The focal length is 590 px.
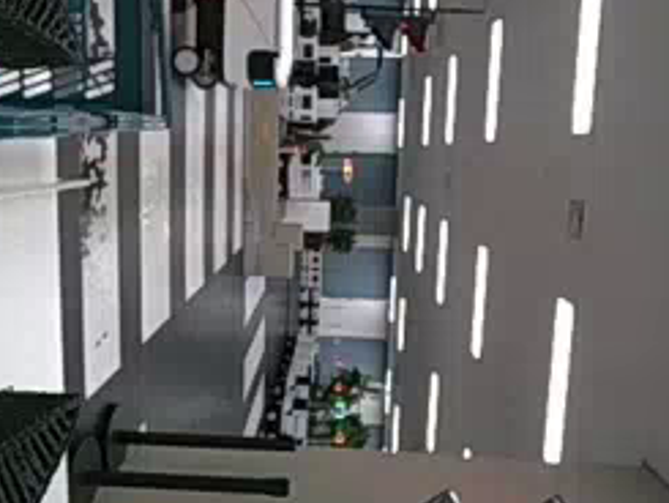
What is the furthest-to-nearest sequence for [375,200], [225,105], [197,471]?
[375,200], [225,105], [197,471]

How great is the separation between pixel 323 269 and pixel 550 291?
26.518 ft

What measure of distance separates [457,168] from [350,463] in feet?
19.024

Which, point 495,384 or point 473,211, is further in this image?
point 473,211

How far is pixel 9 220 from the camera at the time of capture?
0.531 metres

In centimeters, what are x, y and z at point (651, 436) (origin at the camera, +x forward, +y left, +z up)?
(314.3, -160.9, -93.9)

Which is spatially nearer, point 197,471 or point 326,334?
point 197,471

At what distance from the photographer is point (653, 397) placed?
313.3 centimetres

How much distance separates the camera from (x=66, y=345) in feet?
7.512

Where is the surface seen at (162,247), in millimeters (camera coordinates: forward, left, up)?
(3504, 1036, 26)

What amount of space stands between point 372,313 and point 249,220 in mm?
5999

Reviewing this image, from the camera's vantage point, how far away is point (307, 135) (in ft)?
32.853

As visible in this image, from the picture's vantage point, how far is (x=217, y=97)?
489.3 centimetres

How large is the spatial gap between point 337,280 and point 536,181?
7.651m

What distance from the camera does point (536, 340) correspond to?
4.865 m

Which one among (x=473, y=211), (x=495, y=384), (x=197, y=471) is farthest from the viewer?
(x=473, y=211)

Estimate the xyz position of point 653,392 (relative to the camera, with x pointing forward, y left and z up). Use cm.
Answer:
(313.5, -162.2, -71.5)

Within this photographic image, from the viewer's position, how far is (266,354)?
9.244 meters

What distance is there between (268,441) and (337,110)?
25.199 feet

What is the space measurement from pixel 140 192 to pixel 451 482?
7.034ft

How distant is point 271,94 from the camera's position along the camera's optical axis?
7.529 meters

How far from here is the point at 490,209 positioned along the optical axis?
646.9 centimetres
